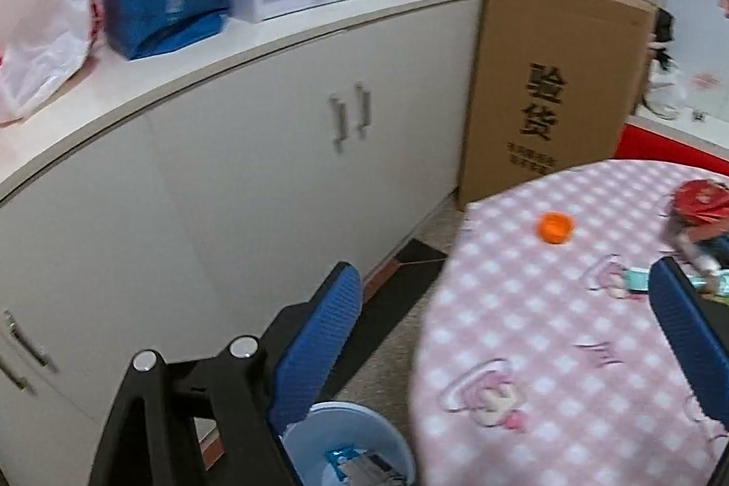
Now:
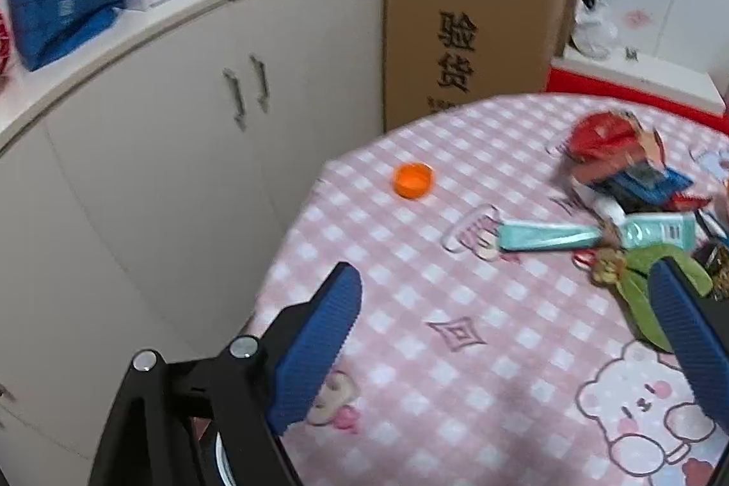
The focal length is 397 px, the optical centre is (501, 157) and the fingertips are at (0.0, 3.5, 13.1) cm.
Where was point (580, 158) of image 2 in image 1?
[688, 221]
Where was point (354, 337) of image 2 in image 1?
[519, 354]
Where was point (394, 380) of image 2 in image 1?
[553, 389]
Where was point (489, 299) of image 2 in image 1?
[623, 328]
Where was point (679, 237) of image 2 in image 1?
out of view
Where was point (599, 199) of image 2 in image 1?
[700, 255]
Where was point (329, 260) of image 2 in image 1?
[487, 290]
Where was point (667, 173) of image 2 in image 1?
out of view
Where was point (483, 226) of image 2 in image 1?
[614, 270]
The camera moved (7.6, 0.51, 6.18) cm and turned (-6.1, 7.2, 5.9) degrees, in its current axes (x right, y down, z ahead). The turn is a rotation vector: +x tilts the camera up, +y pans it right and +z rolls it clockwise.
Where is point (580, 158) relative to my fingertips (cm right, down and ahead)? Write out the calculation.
Match in image 1: (688, 221)
Lens distortion: too large to triangulate
Estimated depth ≈ 30.7 cm
Right of the camera = (x - centre x) · depth / focal length = (580 - 501) · 30.7 / 397 = 6.1 cm
Down from the camera = (y - centre y) · depth / focal length = (158 - 157) · 30.7 / 397 = 0.1 cm
From the fingertips = (right, down, depth) - fingertips = (6.1, 0.1, 30.7) - (0.0, 3.5, 13.1) = (6.1, -3.4, 17.6) cm
Between the fingers? no
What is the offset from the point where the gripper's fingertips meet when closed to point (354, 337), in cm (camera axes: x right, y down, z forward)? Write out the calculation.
Match in image 1: (519, 354)
Lens distortion: too large to triangulate
Estimated depth ≈ 19.7 cm
Right of the camera ≈ -8.3 cm
Down from the camera ≈ 10.2 cm
From the fingertips = (right, down, depth) - fingertips = (-8.3, 10.2, 19.7) - (0.0, 3.5, 13.1) = (-8.3, 6.7, 6.6) cm
Between the fingers? no
